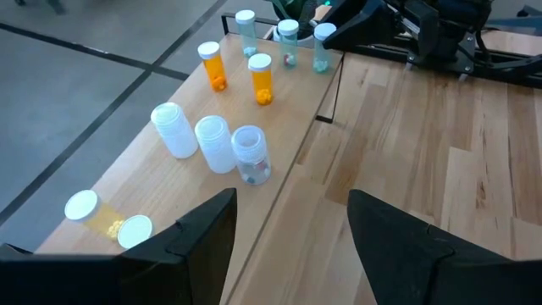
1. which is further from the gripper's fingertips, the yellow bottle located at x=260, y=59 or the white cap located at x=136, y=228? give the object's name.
The yellow bottle.
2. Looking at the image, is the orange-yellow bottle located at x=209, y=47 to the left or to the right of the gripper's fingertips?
Left.
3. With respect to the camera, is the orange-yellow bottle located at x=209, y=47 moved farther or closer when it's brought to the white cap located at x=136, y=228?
Closer.
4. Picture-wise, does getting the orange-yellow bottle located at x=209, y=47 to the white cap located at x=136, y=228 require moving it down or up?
Down.
